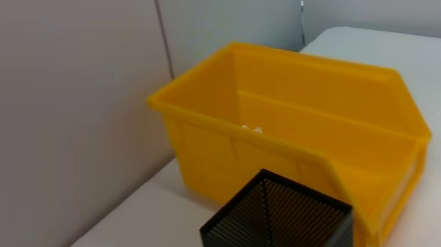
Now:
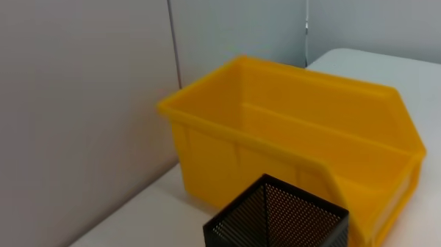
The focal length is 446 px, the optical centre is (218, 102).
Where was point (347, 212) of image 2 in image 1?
[351, 207]
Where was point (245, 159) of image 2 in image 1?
[243, 152]
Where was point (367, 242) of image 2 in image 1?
[373, 235]
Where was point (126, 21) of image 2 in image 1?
[110, 13]
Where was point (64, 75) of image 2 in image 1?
[47, 74]
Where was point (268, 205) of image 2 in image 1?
[268, 201]
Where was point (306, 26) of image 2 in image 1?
[302, 4]
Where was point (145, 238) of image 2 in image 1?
[144, 237]
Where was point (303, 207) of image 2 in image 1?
[304, 202]
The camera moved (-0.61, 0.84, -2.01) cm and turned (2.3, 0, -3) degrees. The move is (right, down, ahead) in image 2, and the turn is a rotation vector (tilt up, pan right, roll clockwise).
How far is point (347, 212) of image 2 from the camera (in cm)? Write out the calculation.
Match in image 1: (351, 207)
Lens distortion: small
Corrected for the turn = (351, 207) rotated by (-2.3, 0, 3) degrees = (346, 233)
Disparity in y = 233 - 212 = 21 px
Pixels from centre = 233 - 102 = 131 px
Depth = (focal length * move down - pixels from centre * move ahead) / disparity = (446 * 0.84 - 131 * (-2.01)) / 21 = (374.64 - (-263.31)) / 21 = 637.95 / 21 = 30.4 cm
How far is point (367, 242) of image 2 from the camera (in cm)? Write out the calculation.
Match in image 1: (373, 235)
Lens distortion: small
Corrected for the turn = (373, 235) rotated by (-2.3, 0, 3) degrees = (367, 263)
Disparity in y = 263 - 242 = 21 px
Pixels from centre = 263 - 102 = 161 px
Depth = (focal length * move down - pixels from centre * move ahead) / disparity = (446 * 0.84 - 161 * (-2.01)) / 21 = (374.64 - (-323.61)) / 21 = 698.25 / 21 = 33.2 cm
